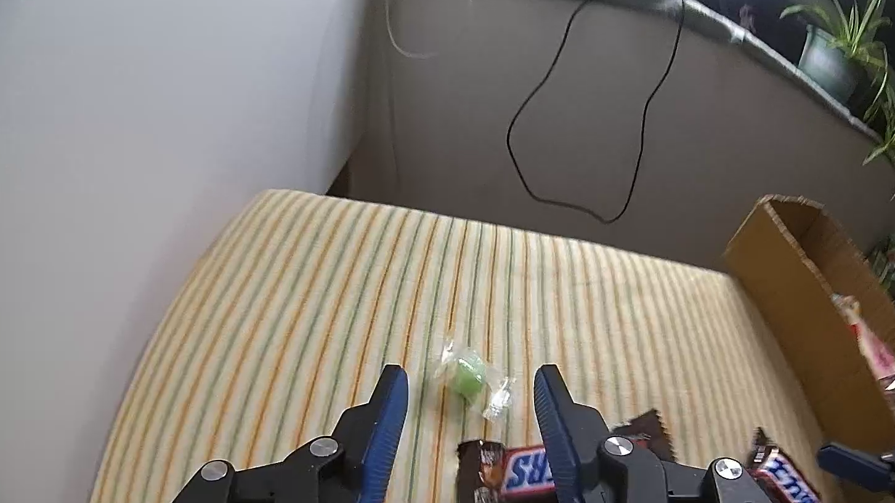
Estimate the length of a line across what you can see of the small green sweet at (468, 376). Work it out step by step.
True span ≈ 1.8 cm
Edges: (463, 397), (474, 354)
Apparent span = √((474 - 463)² + (397 - 354)²) = 44 px
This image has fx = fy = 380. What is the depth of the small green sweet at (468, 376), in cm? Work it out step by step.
Distance from the camera = focal length · true span / apparent span = 380 · 1.8 / 44 = 15.5 cm
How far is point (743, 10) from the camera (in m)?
0.738
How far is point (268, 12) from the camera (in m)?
0.185
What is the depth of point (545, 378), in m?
0.102
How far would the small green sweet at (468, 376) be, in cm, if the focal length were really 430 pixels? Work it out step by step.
Distance from the camera = focal length · true span / apparent span = 430 · 1.8 / 44 = 17.6 cm
